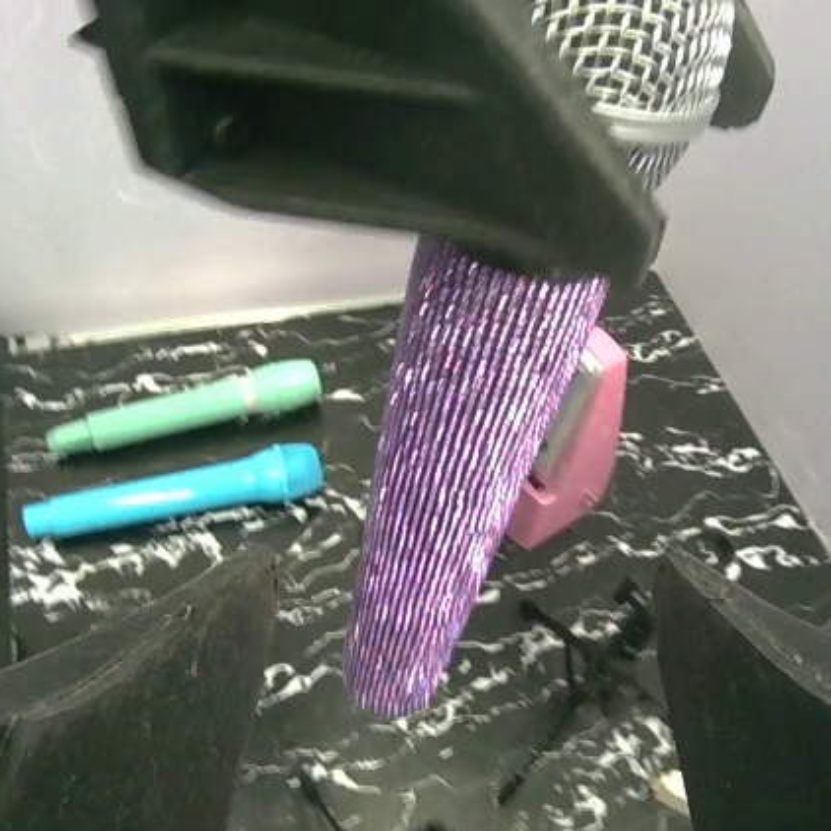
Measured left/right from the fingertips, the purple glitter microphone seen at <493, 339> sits 0.6 cm right.
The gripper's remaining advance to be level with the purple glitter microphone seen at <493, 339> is 2.9 cm.
